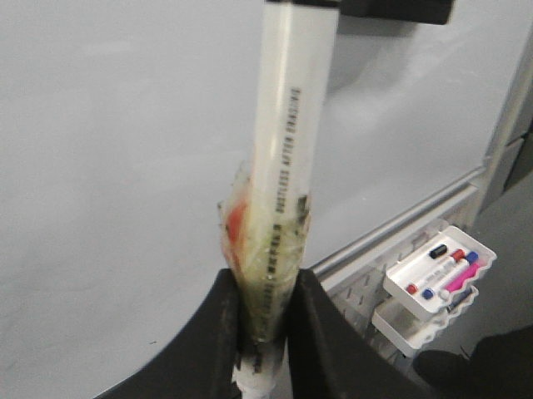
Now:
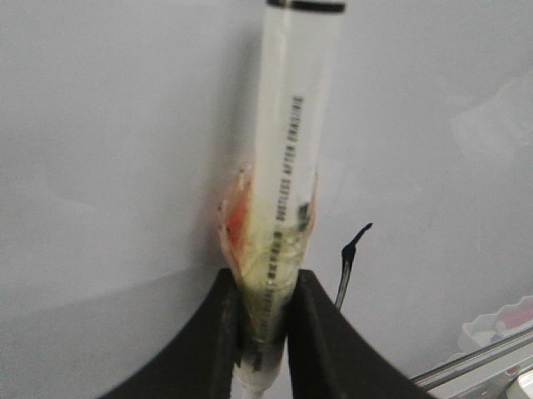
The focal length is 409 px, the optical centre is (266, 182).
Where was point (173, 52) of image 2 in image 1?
[150, 115]
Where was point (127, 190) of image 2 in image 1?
[136, 174]
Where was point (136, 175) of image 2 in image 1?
[140, 167]
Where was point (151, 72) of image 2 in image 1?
[143, 124]
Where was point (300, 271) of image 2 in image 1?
on the gripper
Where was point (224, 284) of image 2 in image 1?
on the gripper
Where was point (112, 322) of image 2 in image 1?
[133, 242]
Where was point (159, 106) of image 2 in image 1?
[147, 137]
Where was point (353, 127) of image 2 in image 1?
[229, 130]
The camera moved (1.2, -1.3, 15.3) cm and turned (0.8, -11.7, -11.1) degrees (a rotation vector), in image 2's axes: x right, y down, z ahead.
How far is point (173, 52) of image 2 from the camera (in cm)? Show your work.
Same point in image 1: (150, 115)
Lens distortion: small
With the camera's turn undone = (150, 115) rotated by (-0.8, 11.7, 11.1) degrees = (250, 110)
Disparity in x = 250 - 173 = 77 px
Pixels from centre = 250 - 266 = -16 px
Depth = (focal length * move right - pixels from centre * move ahead) / disparity = (409 * 1.2 - (-16) * 15.3) / 77 = (490.8 - (-244.8)) / 77 = 735.6 / 77 = 9.6 cm
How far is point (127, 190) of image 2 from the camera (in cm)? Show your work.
Same point in image 1: (136, 174)
Lens distortion: small
With the camera's turn undone = (136, 174) rotated by (-0.8, 11.7, 11.1) degrees = (226, 164)
Disparity in x = 226 - 127 = 99 px
Pixels from centre = 226 - 266 = -40 px
Depth = (focal length * move right - pixels from centre * move ahead) / disparity = (409 * 1.2 - (-40) * 15.3) / 99 = (490.8 - (-612)) / 99 = 1102.8 / 99 = 11.1 cm
